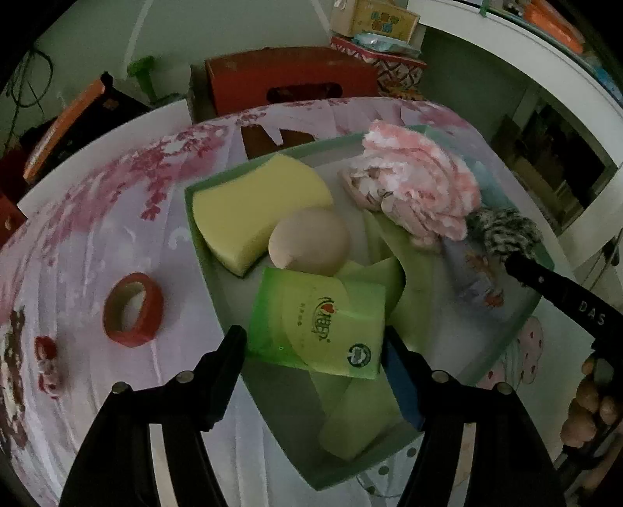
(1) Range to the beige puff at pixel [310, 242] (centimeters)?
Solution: About 13.7 centimeters
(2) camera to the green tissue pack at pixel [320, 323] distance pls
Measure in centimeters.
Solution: About 9.7 centimeters
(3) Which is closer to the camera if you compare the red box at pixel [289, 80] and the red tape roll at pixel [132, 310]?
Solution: The red tape roll
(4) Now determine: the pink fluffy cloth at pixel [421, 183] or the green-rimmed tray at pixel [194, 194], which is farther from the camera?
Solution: The green-rimmed tray
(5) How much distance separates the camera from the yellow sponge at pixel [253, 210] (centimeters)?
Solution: About 15.6 centimeters
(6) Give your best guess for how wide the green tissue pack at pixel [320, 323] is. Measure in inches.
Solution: About 2.2 inches
